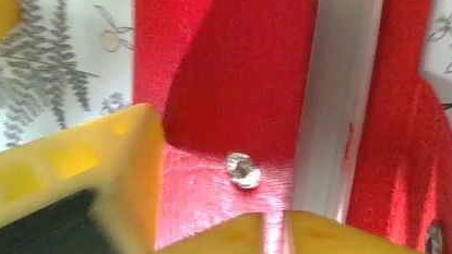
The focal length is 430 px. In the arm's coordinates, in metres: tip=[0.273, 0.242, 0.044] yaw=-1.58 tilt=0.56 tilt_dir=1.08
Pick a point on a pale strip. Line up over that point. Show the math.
Pale strip: pixel (339, 82)
Going straight down, the gripper lands at: (320, 185)
Error right in the image: about 0.005 m
Error up in the image: about 0.029 m
Image right, in the arm's axes = (cos(yaw), sin(yaw)) = (cos(-1.58), sin(-1.58)) = (-0.009, -1.000)
Image up, in the arm's axes = (-sin(yaw), cos(yaw)) = (1.000, -0.009)
Move = error right * image right + error up * image up = 0.005 * (-0.009, -1.000) + 0.029 * (1.000, -0.009) = (0.029, -0.005) m
Target = tip + move = (0.273, 0.242) + (0.029, -0.005) = (0.302, 0.237) m
Length of the move = sqrt(0.029^2 + (-0.005)^2) = 0.029 m
Lined up already (within 0.02 m)? 0.029 >= 0.02, so no
